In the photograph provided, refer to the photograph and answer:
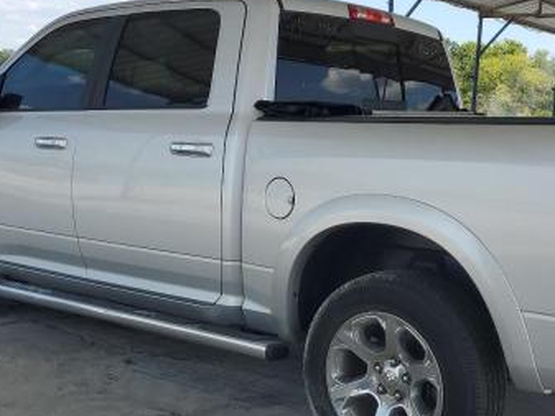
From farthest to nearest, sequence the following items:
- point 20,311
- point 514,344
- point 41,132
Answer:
1. point 20,311
2. point 41,132
3. point 514,344

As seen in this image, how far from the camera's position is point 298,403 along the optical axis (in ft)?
12.5

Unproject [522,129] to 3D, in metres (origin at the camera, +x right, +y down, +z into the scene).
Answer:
(0.82, -0.27, 2.57)

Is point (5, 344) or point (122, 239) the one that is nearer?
point (122, 239)

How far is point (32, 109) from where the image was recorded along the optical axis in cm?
440

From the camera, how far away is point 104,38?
4125mm

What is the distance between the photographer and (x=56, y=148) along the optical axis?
408cm

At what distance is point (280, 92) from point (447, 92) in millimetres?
1381

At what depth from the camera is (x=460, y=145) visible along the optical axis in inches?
106

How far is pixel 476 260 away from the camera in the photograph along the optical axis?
2.62 m

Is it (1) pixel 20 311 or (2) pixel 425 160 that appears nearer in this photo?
(2) pixel 425 160

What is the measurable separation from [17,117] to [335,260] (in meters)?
2.05

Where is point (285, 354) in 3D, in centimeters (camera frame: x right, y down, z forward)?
(4, 61, 326)

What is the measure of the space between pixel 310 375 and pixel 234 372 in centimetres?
119

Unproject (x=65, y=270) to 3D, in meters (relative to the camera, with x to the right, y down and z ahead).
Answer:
(-1.08, 0.32, 4.20)

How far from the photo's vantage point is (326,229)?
3035mm

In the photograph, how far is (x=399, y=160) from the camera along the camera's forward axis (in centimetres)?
283

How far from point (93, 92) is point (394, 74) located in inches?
60.0

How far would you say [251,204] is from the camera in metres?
3.28

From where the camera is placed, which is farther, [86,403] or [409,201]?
[86,403]

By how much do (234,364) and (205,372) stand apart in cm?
21

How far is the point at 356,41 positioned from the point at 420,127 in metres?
1.23

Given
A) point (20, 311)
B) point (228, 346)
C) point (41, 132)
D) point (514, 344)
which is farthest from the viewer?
point (20, 311)
